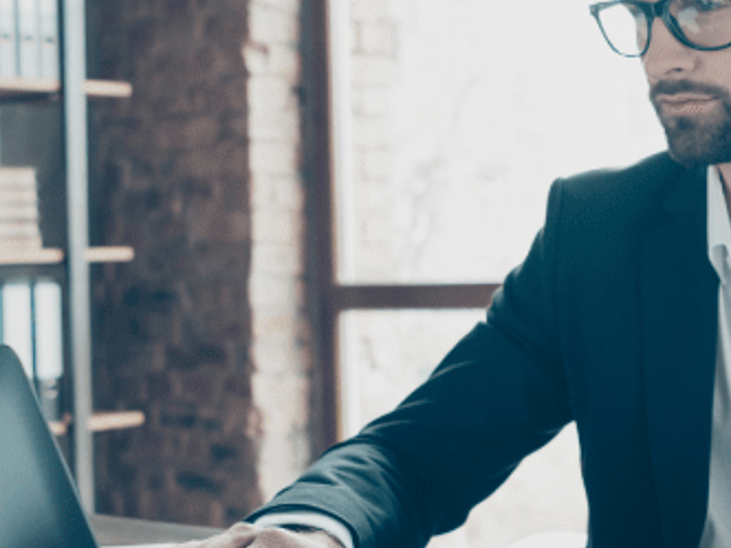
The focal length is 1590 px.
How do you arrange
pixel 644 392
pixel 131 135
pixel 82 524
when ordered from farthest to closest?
pixel 131 135 > pixel 644 392 > pixel 82 524

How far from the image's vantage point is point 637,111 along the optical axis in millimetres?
3544

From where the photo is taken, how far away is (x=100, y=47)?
14.1 feet

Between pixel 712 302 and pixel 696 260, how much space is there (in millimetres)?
47

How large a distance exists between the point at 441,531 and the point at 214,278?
2602 mm

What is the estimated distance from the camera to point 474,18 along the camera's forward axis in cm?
384

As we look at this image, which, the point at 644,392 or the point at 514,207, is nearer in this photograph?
the point at 644,392

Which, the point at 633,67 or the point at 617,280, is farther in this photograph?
the point at 633,67

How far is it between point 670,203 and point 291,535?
25.5 inches

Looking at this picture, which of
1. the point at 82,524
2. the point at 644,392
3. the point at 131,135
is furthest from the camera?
the point at 131,135

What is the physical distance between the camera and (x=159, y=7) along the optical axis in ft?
13.5

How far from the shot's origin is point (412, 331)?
395 cm

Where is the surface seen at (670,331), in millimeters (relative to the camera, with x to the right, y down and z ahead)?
(293, 55, 1515)

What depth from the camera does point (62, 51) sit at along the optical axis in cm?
362

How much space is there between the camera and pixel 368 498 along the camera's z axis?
4.28ft

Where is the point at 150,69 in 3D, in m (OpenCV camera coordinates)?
(-0.55, -0.53, 4.14)

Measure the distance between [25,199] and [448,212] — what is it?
1003mm

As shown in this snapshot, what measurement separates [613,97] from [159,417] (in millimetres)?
1438

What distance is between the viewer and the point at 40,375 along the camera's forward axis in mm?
3605

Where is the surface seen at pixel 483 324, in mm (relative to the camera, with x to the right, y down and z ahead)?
(125, 53, 1668)

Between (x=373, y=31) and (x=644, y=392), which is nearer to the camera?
(x=644, y=392)

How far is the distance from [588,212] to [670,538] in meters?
0.35

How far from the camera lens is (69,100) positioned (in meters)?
3.60
